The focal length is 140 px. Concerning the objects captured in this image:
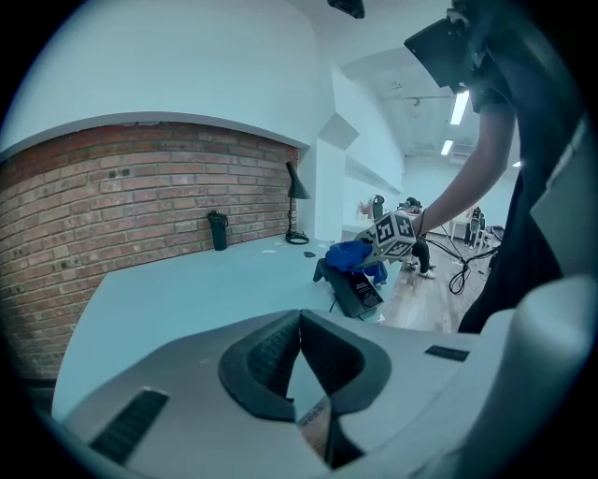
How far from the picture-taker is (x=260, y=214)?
914 millimetres

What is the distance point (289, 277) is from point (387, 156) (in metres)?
3.001

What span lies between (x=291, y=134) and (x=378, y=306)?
0.983 m

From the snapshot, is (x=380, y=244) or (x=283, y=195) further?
(x=283, y=195)

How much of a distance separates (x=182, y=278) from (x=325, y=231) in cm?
98.5

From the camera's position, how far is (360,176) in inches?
71.84

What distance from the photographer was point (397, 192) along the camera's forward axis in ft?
10.995

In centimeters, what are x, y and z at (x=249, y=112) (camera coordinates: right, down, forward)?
(-24.5, -64.4, 56.8)

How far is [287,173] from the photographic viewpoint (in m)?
0.994

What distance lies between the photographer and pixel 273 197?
958mm

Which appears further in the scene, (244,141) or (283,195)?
(283,195)

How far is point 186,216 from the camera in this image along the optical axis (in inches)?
23.93

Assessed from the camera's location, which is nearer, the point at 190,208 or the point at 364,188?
the point at 190,208

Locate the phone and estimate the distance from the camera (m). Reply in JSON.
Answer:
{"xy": [356, 290], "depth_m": 0.346}

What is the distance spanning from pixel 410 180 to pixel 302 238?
4.809 meters

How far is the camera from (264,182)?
0.885 meters

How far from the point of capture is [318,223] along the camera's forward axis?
1.057 m

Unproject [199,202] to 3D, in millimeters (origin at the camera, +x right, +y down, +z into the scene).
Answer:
(-511, -183, 641)
